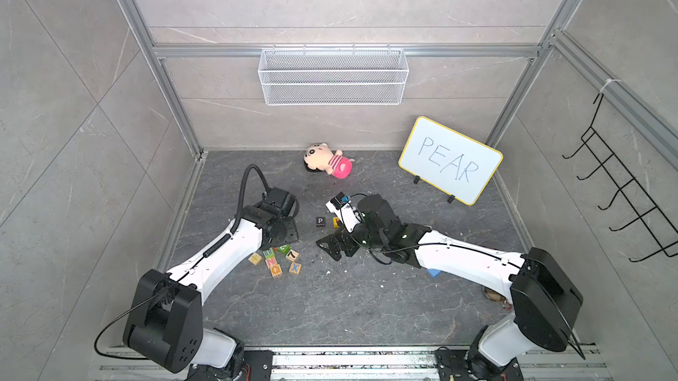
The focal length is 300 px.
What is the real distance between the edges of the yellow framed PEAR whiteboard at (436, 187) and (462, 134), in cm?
20.4
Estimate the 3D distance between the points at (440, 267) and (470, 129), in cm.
79.0
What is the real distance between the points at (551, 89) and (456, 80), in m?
0.28
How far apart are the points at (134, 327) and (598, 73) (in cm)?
109.2
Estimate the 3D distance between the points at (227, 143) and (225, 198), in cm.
28.4
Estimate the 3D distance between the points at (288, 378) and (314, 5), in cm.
97.5
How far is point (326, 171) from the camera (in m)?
1.11
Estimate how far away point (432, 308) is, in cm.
85.0
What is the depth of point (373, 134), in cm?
121.5
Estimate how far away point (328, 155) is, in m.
1.12
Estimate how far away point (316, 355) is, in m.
0.78
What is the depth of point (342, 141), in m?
1.25
